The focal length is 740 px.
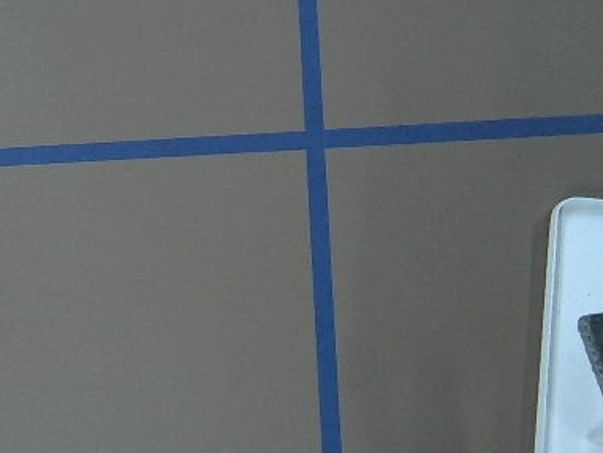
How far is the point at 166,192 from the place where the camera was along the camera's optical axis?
38.4 cm

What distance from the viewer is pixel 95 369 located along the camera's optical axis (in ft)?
1.234

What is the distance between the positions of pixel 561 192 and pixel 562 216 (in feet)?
0.040

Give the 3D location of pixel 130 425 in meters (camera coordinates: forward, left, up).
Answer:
(0.375, 0.088, -0.102)

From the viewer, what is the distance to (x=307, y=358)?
38.0cm

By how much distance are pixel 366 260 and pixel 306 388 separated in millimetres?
72

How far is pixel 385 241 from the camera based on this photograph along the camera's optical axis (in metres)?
0.385

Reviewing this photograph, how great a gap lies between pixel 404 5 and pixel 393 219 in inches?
4.47

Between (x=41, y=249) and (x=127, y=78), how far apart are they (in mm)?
102

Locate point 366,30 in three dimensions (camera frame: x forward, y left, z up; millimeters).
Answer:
(392, -34, 103)

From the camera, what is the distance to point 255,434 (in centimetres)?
37.6

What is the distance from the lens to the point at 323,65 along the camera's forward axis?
391 mm

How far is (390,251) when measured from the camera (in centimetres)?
38.5

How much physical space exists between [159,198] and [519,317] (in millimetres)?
193

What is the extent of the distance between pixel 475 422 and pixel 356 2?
22.4cm

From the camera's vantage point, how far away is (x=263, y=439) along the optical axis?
1.234 feet

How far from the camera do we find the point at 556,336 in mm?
383

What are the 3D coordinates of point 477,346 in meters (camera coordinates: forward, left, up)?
(0.383, -0.087, -0.060)
